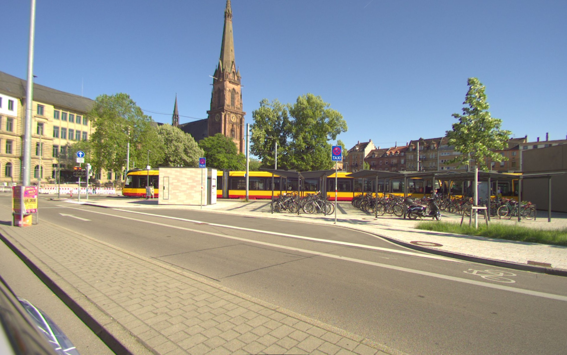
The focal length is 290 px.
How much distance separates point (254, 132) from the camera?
61361 mm

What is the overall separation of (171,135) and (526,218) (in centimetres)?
7021

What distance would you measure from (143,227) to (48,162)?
73.3 meters

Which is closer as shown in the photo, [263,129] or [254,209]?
[254,209]

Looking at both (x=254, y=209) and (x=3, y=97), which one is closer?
(x=254, y=209)

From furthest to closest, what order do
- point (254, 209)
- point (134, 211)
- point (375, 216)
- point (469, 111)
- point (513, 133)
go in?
1. point (254, 209)
2. point (134, 211)
3. point (375, 216)
4. point (469, 111)
5. point (513, 133)

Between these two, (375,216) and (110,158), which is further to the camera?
(110,158)

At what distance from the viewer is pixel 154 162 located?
77.6 metres

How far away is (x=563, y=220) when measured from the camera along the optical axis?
15807 millimetres

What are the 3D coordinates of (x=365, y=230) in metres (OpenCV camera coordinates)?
(3.11, 1.87, 10.61)

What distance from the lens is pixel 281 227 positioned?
37.3 ft

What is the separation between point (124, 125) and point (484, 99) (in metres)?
65.1

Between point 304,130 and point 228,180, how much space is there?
29.9 metres

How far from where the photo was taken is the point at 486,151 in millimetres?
10524

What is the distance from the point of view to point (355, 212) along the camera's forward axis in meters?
19.3

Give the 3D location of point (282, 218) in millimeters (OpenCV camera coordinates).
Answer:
(145, 1984, 14407)

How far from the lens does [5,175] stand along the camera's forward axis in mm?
60540

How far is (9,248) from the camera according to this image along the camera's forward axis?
6605 mm

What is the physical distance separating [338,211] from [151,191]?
18199 millimetres

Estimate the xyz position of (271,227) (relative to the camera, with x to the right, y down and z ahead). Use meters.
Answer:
(-0.30, 1.91, 11.46)

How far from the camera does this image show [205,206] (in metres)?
22.3

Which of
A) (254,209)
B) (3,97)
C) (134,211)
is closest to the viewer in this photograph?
(134,211)

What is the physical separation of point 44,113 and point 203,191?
66.2 m
